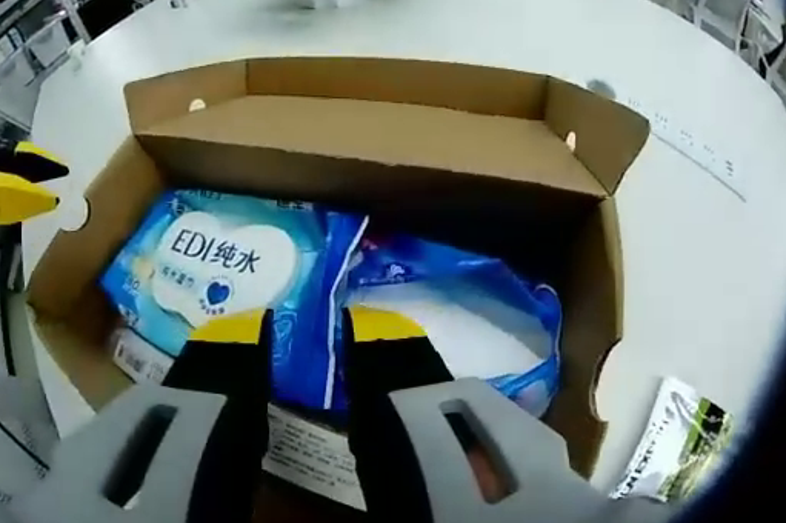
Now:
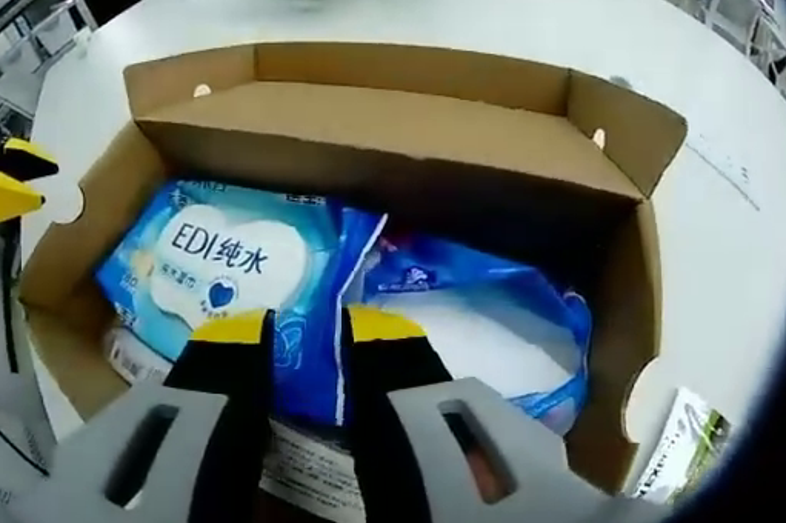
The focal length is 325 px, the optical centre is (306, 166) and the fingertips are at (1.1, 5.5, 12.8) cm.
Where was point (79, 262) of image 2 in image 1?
[83, 268]
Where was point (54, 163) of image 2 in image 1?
[64, 166]
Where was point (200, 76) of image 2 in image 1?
[195, 91]
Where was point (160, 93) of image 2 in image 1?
[158, 108]
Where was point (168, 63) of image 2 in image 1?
[165, 79]
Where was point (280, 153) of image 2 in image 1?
[269, 163]
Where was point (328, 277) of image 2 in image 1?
[316, 275]
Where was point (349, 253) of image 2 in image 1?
[335, 252]
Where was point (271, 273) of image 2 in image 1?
[264, 272]
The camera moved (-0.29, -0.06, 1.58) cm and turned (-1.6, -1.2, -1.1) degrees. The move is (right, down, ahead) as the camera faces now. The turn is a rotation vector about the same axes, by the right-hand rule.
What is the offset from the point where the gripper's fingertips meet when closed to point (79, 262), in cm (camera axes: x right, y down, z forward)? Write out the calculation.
In image 1: (83, 268)
Lens distortion: noticeable, but triangulation still works here
Without the rotation = (83, 268) rotated by (1.6, 1.2, 1.1) degrees = (93, 253)
Shift in x = 93 - 79 = 14 px
Pixels from centre = 93 - 306 = -213 px
Depth = (focal length * move right - pixels from centre * move ahead) / shift = (325 * (-0.29) - (-213) * 1.58) / 14 = (-94.25 - (-336.54)) / 14 = 242.29 / 14 = 17.3 cm
Right of the camera: about -15.3 cm
Down from the camera: about 6.5 cm
Offset = (right, down, depth) - fingertips = (-15.3, 6.5, 17.3) - (1.1, 5.5, 12.8) = (-16.4, 1.0, 4.5) cm
If I closed now, would that point be between the fingertips? no
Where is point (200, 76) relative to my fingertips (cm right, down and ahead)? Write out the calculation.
In image 1: (195, 91)
Lens distortion: small
Without the rotation = (195, 91) rotated by (1.6, 1.2, 1.1) degrees = (203, 80)
Shift in y = 80 - 76 = 4 px, too small to triangulate
Depth: about 25.8 cm
Right of the camera: about -9.0 cm
Down from the camera: about -7.7 cm
Offset = (right, down, depth) - fingertips = (-9.0, -7.7, 25.8) - (1.1, 5.5, 12.8) = (-10.1, -13.2, 13.0) cm
If I closed now, would that point be between the fingertips? no
